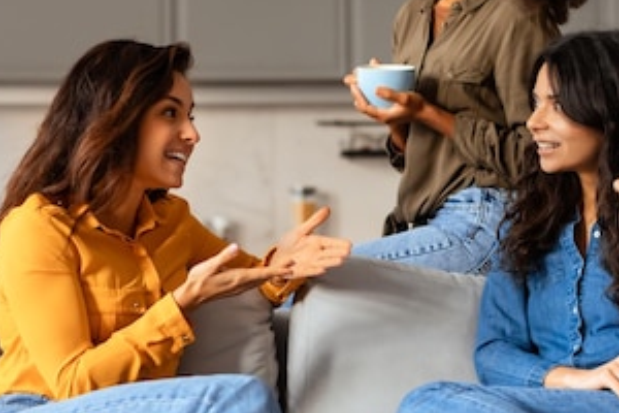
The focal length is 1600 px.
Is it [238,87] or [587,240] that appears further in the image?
[238,87]

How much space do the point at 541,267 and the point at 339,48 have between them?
2.83 m

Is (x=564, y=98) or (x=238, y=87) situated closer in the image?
(x=564, y=98)

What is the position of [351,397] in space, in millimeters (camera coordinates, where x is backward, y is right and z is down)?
(-2713, 72, 325)

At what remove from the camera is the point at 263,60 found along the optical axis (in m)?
5.48

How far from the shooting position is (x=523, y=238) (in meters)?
2.77

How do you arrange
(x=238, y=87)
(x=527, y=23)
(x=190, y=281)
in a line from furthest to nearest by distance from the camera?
1. (x=238, y=87)
2. (x=527, y=23)
3. (x=190, y=281)

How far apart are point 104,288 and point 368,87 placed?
2.35 ft

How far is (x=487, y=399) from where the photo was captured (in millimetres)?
2499

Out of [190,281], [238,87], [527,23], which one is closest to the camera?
[190,281]

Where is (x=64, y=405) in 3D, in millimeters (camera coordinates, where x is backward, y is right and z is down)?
(-2373, -365, 297)

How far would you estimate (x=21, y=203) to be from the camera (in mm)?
2628

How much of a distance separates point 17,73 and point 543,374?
10.5ft

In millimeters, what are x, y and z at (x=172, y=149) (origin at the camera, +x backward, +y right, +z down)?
(-2672, -230, -95)

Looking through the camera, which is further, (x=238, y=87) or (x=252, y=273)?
(x=238, y=87)

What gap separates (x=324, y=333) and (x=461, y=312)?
26cm

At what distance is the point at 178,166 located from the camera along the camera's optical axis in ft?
8.78

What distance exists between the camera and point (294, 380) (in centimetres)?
275

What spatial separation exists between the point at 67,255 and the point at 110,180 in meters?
0.16

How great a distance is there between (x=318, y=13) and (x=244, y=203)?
0.71m

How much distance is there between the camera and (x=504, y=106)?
311cm

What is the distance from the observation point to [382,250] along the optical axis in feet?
9.84

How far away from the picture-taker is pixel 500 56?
307 cm
